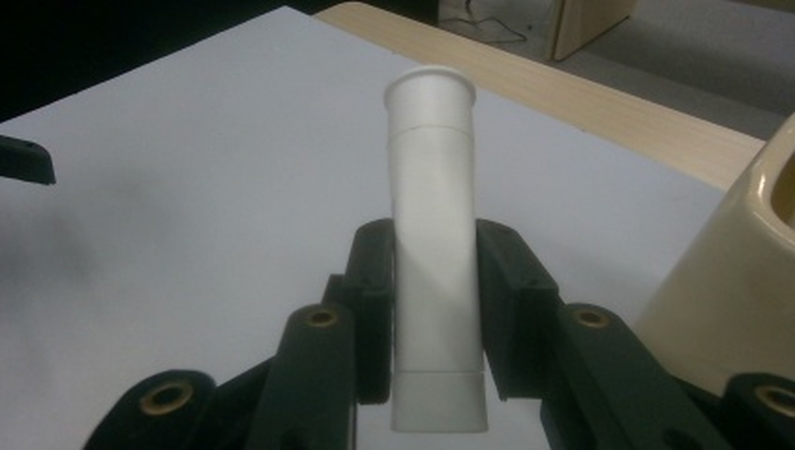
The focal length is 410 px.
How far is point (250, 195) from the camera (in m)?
0.279
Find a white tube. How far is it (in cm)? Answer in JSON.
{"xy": [437, 389], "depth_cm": 8.4}
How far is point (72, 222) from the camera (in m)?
0.277
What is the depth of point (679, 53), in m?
1.653
